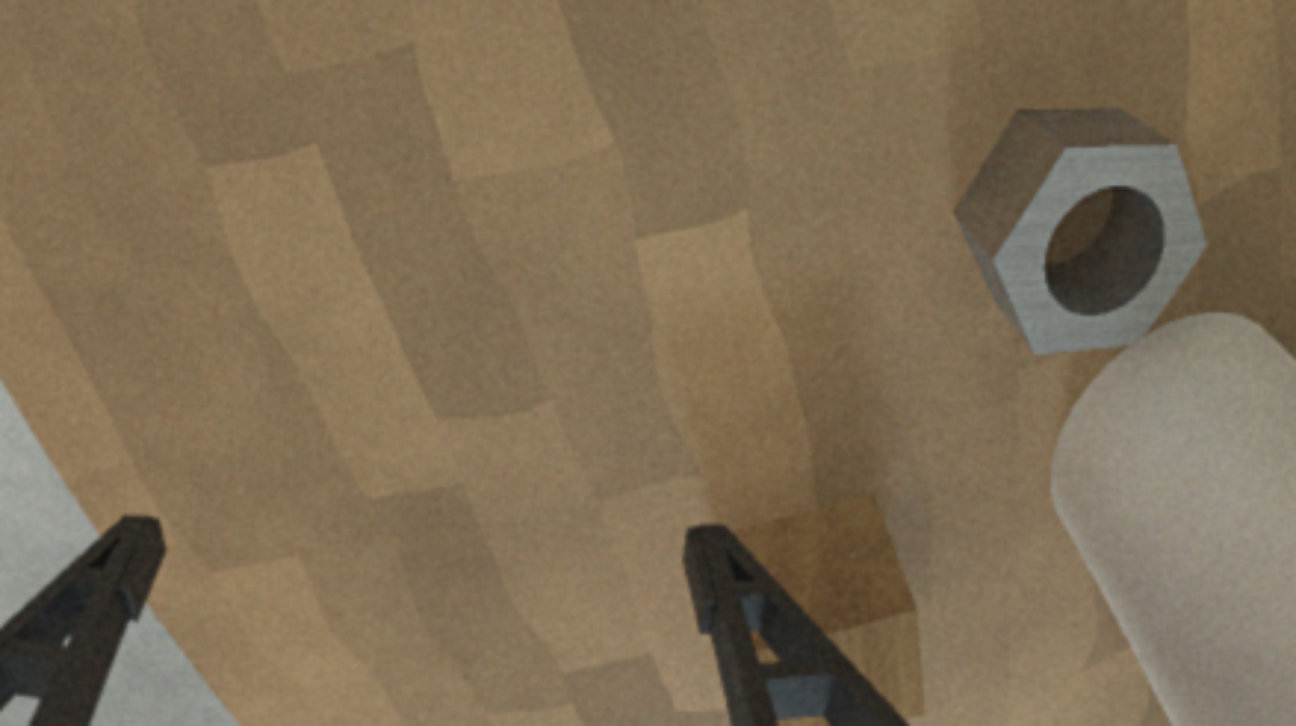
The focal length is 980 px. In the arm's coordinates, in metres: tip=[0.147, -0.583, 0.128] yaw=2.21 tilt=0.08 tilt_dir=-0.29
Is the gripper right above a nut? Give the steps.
Nut: at (1123, 249)
Where the gripper would land: (465, 301)
Offset right in the image ~ 0.122 m
Offset up in the image ~ 0.019 m
Image right, in the arm's axes = (cos(yaw), sin(yaw)) = (cos(2.21), sin(2.21)) = (-0.597, 0.803)
Image up, in the arm's axes = (-sin(yaw), cos(yaw)) = (-0.803, -0.597)
Move = offset right * image right + offset up * image up = 0.122 * (-0.597, 0.803) + 0.019 * (-0.803, -0.597) = (-0.088, 0.087) m
Goal = tip + move = (0.147, -0.583) + (-0.088, 0.087) = (0.059, -0.496) m
Length of the move = sqrt((-0.088)**2 + 0.087**2) = 0.124 m
Lined up (within 0.02 m)? 0.124 >= 0.02, so no
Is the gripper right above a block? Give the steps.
Block: at (845, 600)
Where the gripper would land: (465, 301)
Offset right in the image ~ 0.074 m
Offset up in the image ~ -0.048 m
Image right, in the arm's axes = (cos(yaw), sin(yaw)) = (cos(2.21), sin(2.21)) = (-0.597, 0.803)
Image up, in the arm's axes = (-sin(yaw), cos(yaw)) = (-0.803, -0.597)
Move = offset right * image right + offset up * image up = 0.074 * (-0.597, 0.803) + (-0.048) * (-0.803, -0.597) = (-0.006, 0.088) m
Goal = tip + move = (0.147, -0.583) + (-0.006, 0.088) = (0.141, -0.495) m
Length of the move = sqrt((-0.006)**2 + 0.088**2) = 0.088 m
Lined up (within 0.02 m)? 0.088 >= 0.02, so no
